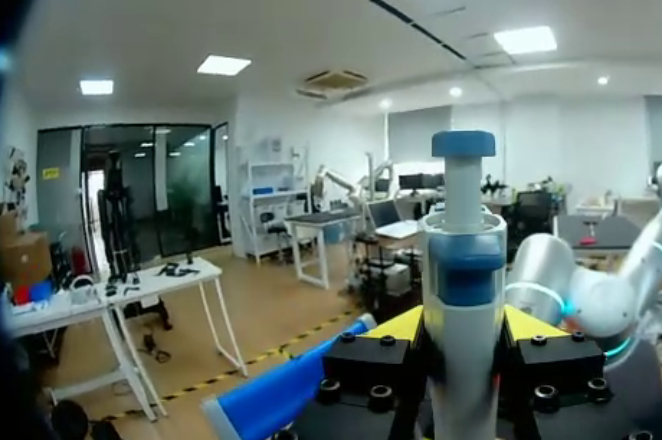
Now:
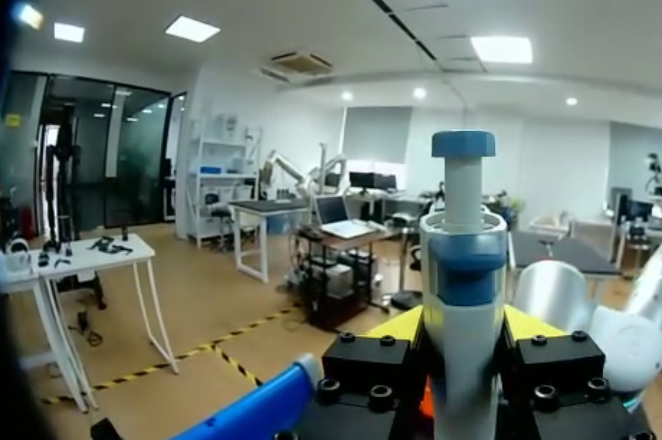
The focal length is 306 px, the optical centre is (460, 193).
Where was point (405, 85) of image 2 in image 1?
[440, 86]
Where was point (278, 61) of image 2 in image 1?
[313, 81]
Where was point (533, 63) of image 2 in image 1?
[558, 49]
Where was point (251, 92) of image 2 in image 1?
[291, 113]
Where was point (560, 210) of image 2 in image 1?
[605, 190]
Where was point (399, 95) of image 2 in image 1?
[436, 96]
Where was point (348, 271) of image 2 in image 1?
[406, 269]
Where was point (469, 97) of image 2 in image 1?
[504, 89]
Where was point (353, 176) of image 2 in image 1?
[402, 179]
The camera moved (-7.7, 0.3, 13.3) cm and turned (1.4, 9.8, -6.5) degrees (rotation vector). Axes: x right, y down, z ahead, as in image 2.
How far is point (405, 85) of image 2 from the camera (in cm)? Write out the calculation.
Match in image 1: (440, 86)
Lens distortion: too large to triangulate
Depth ≈ 434.4 cm
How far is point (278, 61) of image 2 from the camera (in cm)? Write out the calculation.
Match in image 1: (313, 81)
Lens distortion: too large to triangulate
Depth ≈ 334.9 cm
